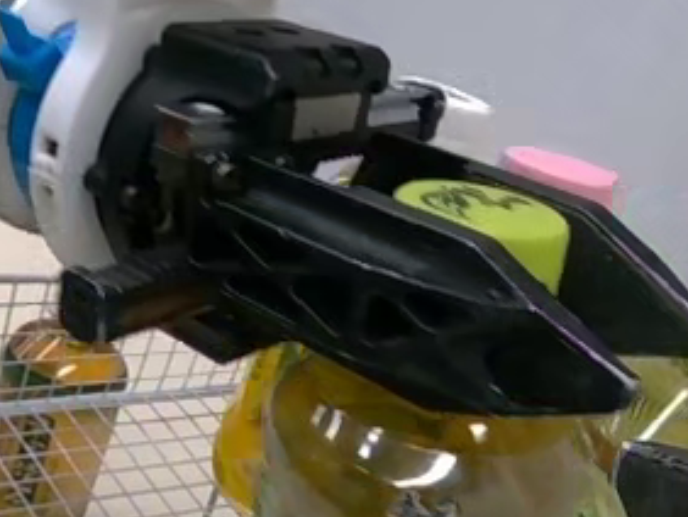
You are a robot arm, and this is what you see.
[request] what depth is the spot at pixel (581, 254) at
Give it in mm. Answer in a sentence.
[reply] The spot at pixel (581, 254) has a depth from the camera of 174 mm.
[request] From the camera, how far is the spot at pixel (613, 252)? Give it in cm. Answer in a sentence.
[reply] The z-distance from the camera to the spot at pixel (613, 252) is 17.0 cm.
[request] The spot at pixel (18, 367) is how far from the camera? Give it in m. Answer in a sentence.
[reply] In this image, the depth of the spot at pixel (18, 367) is roughly 0.427 m.
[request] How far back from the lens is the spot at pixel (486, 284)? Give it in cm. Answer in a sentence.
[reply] The camera is separated from the spot at pixel (486, 284) by 13.6 cm.
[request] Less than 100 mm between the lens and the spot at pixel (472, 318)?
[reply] Nope
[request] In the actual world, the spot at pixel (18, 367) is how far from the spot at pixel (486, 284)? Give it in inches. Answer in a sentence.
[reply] The distance separating the spot at pixel (18, 367) and the spot at pixel (486, 284) is roughly 13.4 in.
